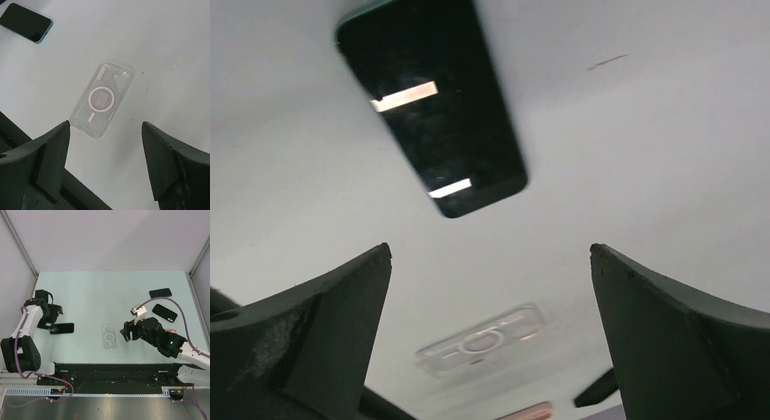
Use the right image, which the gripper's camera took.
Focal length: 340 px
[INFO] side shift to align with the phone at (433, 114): Left: 3 cm.
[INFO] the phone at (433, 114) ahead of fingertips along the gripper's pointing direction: 9 cm.
